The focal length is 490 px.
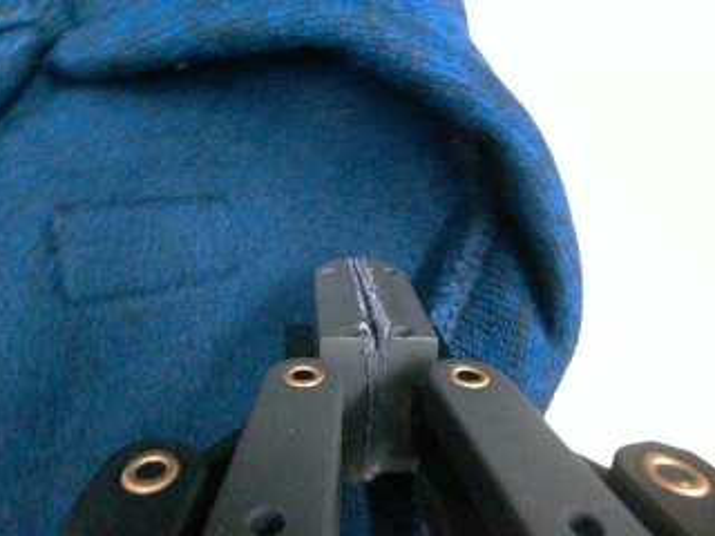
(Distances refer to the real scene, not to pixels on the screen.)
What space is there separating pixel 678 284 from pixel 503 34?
82 mm

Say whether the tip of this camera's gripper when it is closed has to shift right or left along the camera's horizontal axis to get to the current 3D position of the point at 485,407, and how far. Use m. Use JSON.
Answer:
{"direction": "right", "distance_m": 0.018}

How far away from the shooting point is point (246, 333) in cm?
9.9

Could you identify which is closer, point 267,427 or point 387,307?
point 267,427

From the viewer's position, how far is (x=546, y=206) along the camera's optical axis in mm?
97

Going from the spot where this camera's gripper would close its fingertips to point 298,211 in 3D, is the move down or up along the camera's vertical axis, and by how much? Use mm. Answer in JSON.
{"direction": "up", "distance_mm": 21}

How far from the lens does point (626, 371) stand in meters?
0.131

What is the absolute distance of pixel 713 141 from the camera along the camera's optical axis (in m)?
0.147

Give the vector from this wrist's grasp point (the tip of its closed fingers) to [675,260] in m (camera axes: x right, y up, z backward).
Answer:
(0.087, 0.010, -0.025)

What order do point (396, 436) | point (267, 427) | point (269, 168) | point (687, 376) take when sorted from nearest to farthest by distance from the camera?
1. point (267, 427)
2. point (396, 436)
3. point (269, 168)
4. point (687, 376)

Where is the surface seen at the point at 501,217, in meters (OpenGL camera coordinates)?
(0.029, 0.010, -0.103)

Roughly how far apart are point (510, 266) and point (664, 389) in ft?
0.216

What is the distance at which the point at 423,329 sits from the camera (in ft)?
0.265

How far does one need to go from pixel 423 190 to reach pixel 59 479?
3.78 inches

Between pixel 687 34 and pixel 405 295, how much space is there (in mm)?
129

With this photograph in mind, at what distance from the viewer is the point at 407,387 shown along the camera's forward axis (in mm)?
80

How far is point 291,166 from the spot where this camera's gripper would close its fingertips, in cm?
3.5

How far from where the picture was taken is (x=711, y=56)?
0.496ft

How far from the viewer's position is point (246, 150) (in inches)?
4.48

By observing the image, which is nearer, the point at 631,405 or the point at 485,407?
the point at 485,407

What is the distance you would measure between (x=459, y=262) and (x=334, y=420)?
4.9 centimetres

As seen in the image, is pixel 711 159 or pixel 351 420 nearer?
pixel 351 420

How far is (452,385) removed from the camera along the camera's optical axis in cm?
7.2

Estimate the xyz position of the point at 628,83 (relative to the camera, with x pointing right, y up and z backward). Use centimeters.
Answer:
(7.6, 5.2, -14.3)

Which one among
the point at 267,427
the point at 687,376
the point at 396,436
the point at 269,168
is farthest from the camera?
the point at 687,376

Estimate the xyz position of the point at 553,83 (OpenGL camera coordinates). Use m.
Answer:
(0.053, 0.050, -0.138)

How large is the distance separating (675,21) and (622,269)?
0.254ft
